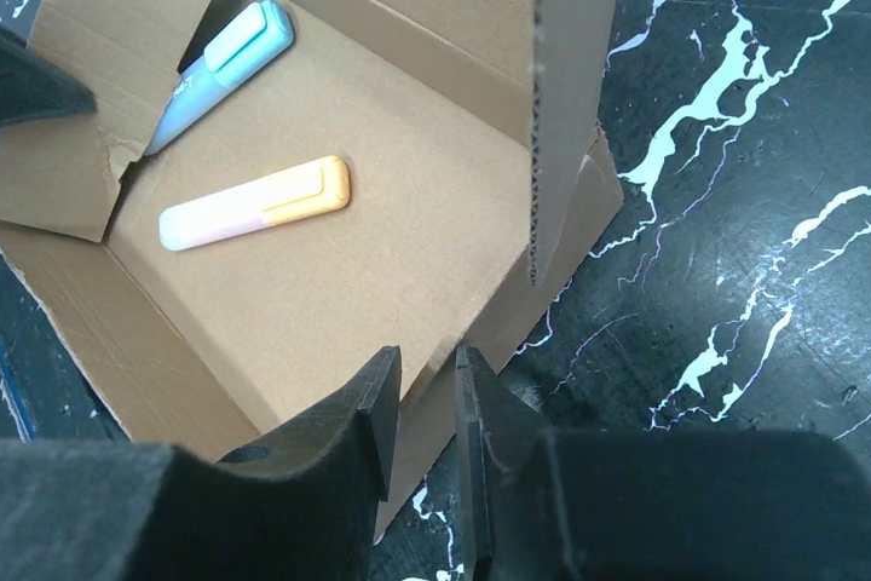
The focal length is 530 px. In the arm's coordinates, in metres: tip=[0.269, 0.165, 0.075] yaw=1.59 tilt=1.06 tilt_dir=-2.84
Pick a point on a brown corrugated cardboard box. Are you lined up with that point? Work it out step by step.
Brown corrugated cardboard box: pixel (442, 90)
Where the gripper would land if lowered vertically: (424, 357)
Error right in the image ≈ -0.018 m (measured in the arm's xy plane; from this camera angle, the point appears right of the landing spot)
Error up in the image ≈ 0.107 m
Image right, in the arm's axes = (cos(yaw), sin(yaw)) = (cos(1.59), sin(1.59)) = (-0.019, 1.000)
Image up, in the arm's axes = (-sin(yaw), cos(yaw)) = (-1.000, -0.019)
Move = error right * image right + error up * image up = -0.018 * (-0.019, 1.000) + 0.107 * (-1.000, -0.019) = (-0.107, -0.020) m
Goal = tip + move = (0.269, 0.165) + (-0.107, -0.020) = (0.162, 0.145) m
Length of the move = sqrt((-0.107)^2 + (-0.020)^2) = 0.109 m
Lined up (within 0.02 m)? 0.109 >= 0.02, so no
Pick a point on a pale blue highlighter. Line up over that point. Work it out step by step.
Pale blue highlighter: pixel (257, 35)
Where the gripper would land if lowered vertically: (424, 357)
Error right in the image ≈ -0.112 m
Error up in the image ≈ 0.155 m
Image right, in the arm's axes = (cos(yaw), sin(yaw)) = (cos(1.59), sin(1.59)) = (-0.019, 1.000)
Image up, in the arm's axes = (-sin(yaw), cos(yaw)) = (-1.000, -0.019)
Move = error right * image right + error up * image up = -0.112 * (-0.019, 1.000) + 0.155 * (-1.000, -0.019) = (-0.153, -0.115) m
Goal = tip + move = (0.269, 0.165) + (-0.153, -0.115) = (0.116, 0.050) m
Length of the move = sqrt((-0.153)^2 + (-0.115)^2) = 0.191 m
Lined up before the move (within 0.02 m)? 0.191 >= 0.02, so no
